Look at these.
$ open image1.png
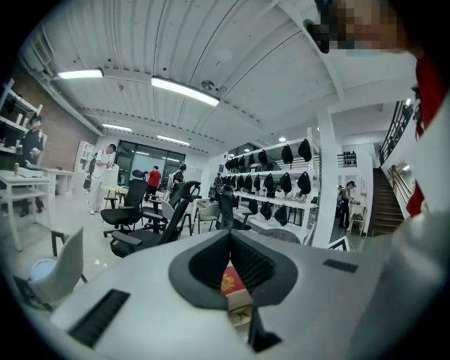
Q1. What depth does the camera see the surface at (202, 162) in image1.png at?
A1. ~15.9 feet

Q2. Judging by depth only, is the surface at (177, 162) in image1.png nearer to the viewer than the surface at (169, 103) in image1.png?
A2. nope

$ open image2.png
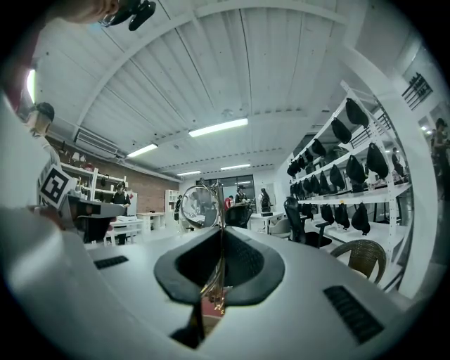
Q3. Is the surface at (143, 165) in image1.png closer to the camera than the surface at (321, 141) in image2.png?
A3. nope

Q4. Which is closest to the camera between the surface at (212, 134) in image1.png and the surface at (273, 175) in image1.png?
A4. the surface at (273, 175) in image1.png

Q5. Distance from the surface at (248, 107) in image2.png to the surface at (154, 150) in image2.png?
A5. ~10.1 feet

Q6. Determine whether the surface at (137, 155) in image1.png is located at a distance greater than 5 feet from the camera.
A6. yep

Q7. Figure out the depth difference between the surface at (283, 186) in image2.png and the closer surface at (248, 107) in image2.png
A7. ~7.9 feet

